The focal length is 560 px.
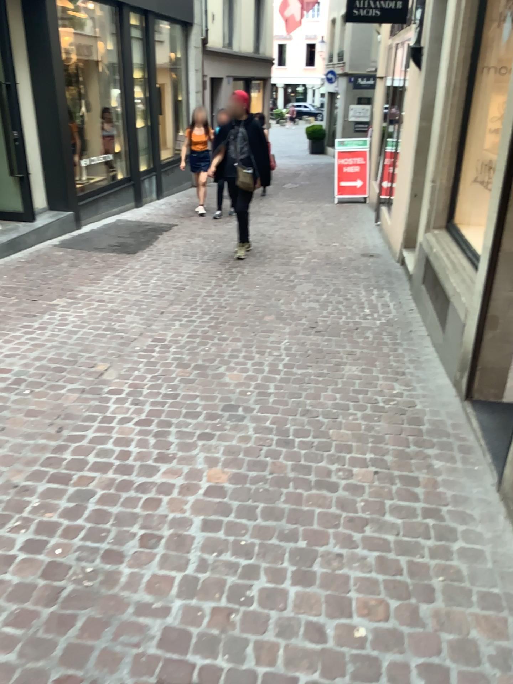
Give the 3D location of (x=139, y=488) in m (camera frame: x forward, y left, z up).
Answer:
(2.40, 0.50, -0.66)

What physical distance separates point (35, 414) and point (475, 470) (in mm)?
2218

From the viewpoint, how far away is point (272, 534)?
7.02 feet

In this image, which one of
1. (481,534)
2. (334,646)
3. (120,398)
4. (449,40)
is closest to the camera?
(334,646)

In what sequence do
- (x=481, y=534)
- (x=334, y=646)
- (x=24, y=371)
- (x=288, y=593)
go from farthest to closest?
(x=24, y=371) → (x=481, y=534) → (x=288, y=593) → (x=334, y=646)

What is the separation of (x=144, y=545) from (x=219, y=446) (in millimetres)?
728

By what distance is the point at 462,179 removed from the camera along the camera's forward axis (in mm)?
4578

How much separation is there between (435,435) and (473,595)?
1.02 meters

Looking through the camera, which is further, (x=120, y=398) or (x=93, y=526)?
(x=120, y=398)

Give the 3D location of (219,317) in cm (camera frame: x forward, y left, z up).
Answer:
(450, 29, 13)

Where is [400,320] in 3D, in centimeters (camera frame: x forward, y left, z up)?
(444, -114, 11)

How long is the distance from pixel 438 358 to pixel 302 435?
4.40 feet

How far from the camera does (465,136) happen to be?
176 inches

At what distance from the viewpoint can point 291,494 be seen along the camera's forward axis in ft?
7.79

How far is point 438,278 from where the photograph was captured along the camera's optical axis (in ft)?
13.5

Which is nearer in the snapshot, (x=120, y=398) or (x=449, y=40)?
(x=120, y=398)

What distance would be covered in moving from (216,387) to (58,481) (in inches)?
44.3

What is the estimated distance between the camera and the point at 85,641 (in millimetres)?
1696

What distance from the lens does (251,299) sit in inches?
195

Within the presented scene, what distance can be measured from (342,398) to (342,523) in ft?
3.55

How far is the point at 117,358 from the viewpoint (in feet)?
12.2

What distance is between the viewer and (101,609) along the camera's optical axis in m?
1.81
